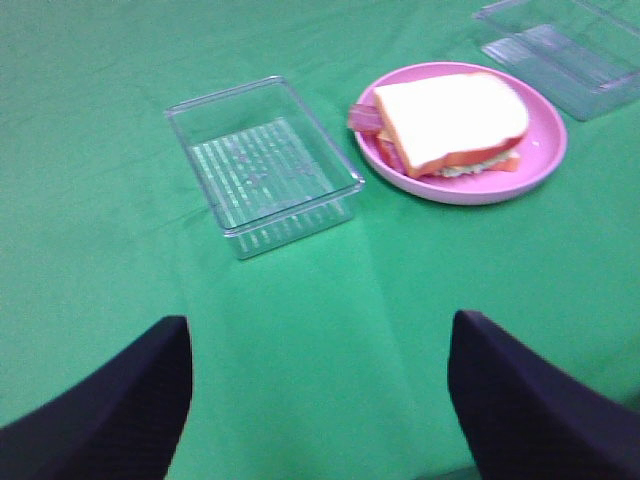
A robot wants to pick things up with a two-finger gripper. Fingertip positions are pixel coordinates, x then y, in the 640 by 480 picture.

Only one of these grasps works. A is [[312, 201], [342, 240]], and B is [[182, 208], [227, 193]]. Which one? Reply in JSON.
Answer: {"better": "B", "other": "blocked"}

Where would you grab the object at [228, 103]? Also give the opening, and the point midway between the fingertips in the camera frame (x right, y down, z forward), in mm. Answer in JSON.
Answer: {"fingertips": [[172, 189], [220, 173]], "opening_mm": 49, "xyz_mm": [-121, -36, 492]}

